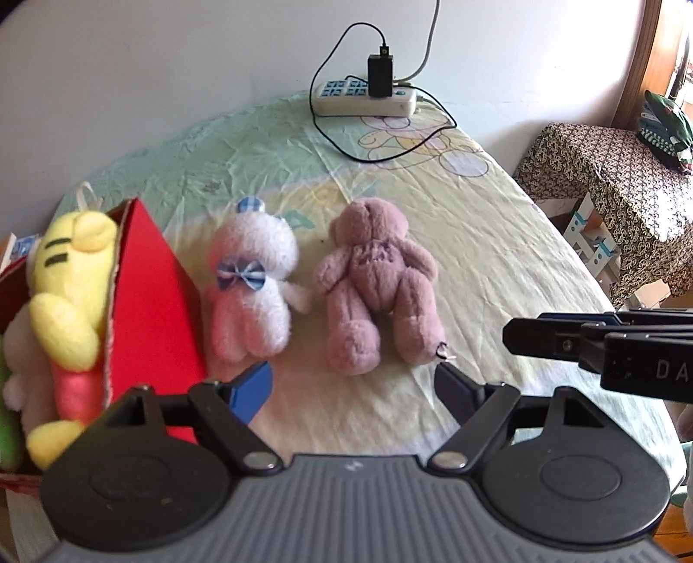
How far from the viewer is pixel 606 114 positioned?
0.781 metres

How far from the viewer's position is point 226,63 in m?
0.437

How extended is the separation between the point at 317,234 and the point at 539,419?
27.9 cm

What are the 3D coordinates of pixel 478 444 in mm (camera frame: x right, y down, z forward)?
(28, 36, 64)

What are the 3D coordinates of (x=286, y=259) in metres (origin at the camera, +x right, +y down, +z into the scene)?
(-0.057, -0.023, 0.254)

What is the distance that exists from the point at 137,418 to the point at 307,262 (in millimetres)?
243

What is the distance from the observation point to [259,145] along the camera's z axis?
0.438m

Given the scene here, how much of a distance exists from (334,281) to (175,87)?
0.508m

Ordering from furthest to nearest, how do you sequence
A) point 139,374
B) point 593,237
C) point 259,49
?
point 593,237 > point 259,49 > point 139,374

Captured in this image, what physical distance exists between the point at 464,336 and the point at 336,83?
47.2 cm

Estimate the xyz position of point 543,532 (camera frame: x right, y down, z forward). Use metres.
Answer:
(0.030, 0.040, 0.035)

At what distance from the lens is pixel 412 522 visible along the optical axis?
41 mm

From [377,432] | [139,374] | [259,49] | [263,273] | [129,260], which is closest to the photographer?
[139,374]

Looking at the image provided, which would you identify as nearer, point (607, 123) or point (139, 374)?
point (139, 374)

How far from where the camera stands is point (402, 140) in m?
0.421

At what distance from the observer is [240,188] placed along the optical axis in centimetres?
38.1

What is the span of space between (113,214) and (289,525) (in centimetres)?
23.8

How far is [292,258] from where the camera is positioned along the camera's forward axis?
0.850ft

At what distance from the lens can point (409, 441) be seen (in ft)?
0.696

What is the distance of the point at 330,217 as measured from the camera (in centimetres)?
34.1

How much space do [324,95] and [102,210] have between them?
0.412 meters

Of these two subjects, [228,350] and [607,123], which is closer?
[228,350]

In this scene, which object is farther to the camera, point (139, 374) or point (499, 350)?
point (499, 350)
